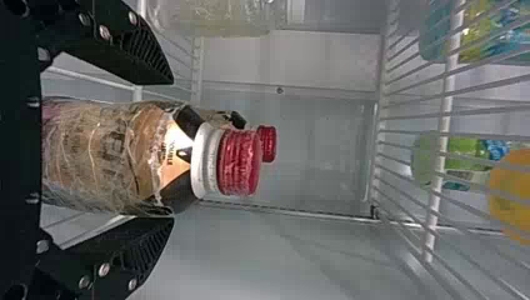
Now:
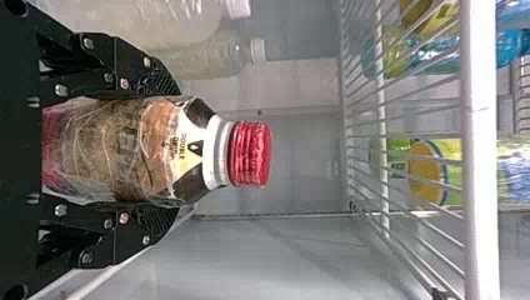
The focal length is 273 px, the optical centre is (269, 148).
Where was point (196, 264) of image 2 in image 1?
[188, 264]
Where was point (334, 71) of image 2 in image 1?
[374, 52]
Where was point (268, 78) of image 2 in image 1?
[295, 50]
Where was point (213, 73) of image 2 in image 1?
[235, 28]
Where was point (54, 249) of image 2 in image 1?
on the gripper
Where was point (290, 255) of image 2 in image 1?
[305, 267]
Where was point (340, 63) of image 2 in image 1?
[383, 42]
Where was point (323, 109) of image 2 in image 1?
[354, 95]
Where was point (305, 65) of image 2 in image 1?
[341, 40]
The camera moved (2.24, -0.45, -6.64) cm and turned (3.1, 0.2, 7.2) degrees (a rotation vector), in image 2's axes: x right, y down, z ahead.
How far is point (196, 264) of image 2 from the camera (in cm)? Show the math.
In image 1: (188, 264)
Lens distortion: small
Without the rotation = (188, 264) rotated by (-3.1, -0.2, -7.2) degrees = (201, 292)
Shift in y = 292 - 264 = 28 px
Pixels from centre = 292 - 148 = 144 px
Depth = (focal length * move down - pixels from centre * move ahead) / shift = (273 * (-0.45) - 144 * (-6.64)) / 28 = (-122.85 - (-956.16)) / 28 = 833.31 / 28 = 29.8 cm
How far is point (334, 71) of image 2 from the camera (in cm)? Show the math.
In image 1: (374, 52)
Lens distortion: small
Without the rotation = (374, 52) rotated by (-3.1, -0.2, -7.2) degrees = (359, 56)
Shift in x = 359 - 334 = 25 px
Pixels from centre = 359 - 269 = 90 px
Depth = (focal length * move right - pixels from centre * move ahead) / shift = (273 * 2.24 - 90 * (-6.64)) / 25 = (611.52 - (-597.6)) / 25 = 1209.12 / 25 = 48.4 cm
